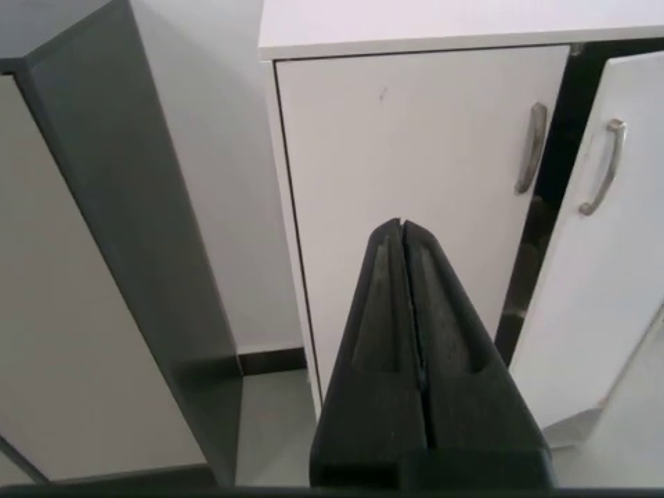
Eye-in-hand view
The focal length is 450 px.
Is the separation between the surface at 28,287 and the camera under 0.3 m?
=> no
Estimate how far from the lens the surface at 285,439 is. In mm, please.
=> 759 mm
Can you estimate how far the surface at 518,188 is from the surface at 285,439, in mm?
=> 584 mm
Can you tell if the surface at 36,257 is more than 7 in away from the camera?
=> yes
